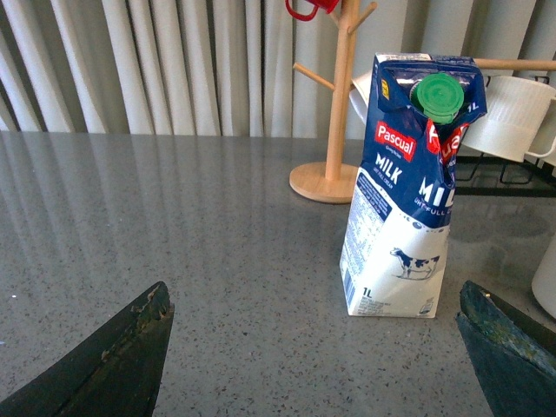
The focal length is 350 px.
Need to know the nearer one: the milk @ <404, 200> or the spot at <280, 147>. The milk @ <404, 200>
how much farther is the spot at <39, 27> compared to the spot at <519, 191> 11.2 centimeters
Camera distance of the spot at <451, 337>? 28.0 centimeters
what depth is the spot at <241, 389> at 23.5 centimeters
